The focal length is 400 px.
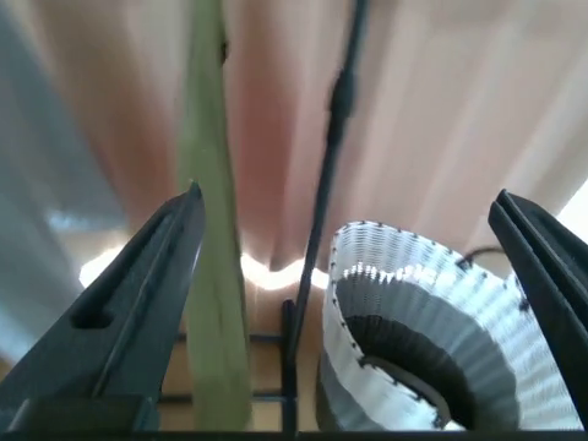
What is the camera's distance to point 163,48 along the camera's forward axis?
0.691 metres

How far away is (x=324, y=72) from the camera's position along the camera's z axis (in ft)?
2.457

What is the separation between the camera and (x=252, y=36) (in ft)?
2.273

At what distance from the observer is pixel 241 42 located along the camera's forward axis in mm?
704

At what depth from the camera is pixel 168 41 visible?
0.682 meters
